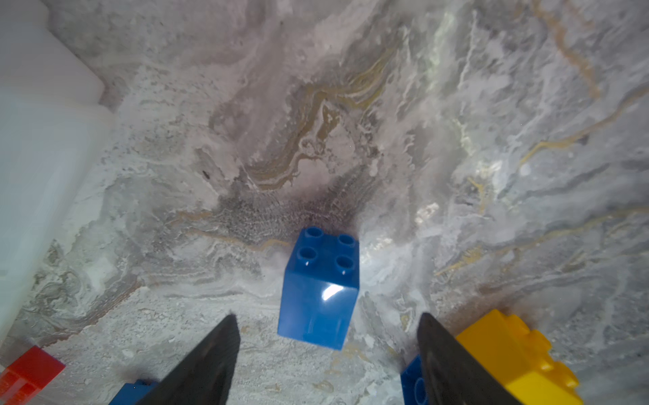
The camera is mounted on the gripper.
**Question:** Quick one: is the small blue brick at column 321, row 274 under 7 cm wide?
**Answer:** Yes

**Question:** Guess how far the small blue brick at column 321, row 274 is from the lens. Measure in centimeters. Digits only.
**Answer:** 9.4

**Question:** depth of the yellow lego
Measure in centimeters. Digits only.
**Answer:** 10.8

